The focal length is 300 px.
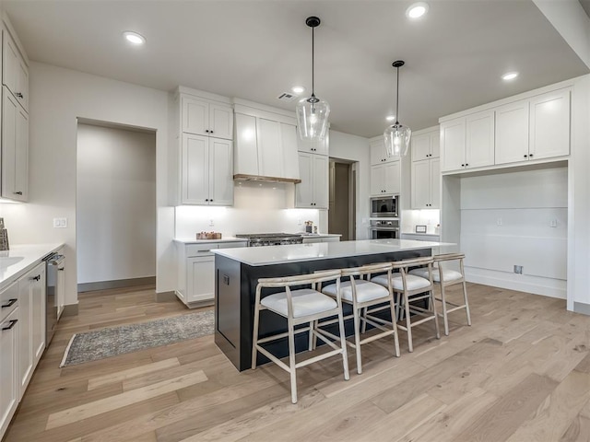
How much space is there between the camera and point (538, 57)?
129 inches

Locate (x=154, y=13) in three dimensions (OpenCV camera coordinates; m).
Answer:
(-1.24, -1.83, 2.61)

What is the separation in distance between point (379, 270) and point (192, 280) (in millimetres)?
2480

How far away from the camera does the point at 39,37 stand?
117 inches

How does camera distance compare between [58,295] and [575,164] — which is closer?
[58,295]

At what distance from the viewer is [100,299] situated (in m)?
4.29

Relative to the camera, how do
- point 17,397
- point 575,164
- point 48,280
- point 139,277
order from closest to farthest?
point 17,397 → point 48,280 → point 575,164 → point 139,277

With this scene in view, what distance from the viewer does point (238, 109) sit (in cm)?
447

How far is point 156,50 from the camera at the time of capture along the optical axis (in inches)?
125

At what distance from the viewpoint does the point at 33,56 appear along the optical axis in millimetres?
3354

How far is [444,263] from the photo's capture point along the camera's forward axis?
563cm

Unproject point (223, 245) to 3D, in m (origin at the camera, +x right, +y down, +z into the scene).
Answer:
(-0.99, 0.34, 4.12)

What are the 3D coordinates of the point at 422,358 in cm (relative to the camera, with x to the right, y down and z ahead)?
(109, 117, 252)

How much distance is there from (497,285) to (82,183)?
7.07 m

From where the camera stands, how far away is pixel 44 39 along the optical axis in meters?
3.01

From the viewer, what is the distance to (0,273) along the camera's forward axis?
5.54 ft

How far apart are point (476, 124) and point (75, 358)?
5.95 metres

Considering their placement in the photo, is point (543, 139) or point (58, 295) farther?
point (543, 139)

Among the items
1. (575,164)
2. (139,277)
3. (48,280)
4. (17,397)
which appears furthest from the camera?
(139,277)

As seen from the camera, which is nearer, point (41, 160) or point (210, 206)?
point (41, 160)

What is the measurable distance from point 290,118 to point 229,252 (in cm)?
322

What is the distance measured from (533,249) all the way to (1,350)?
239 inches

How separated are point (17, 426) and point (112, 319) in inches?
73.0
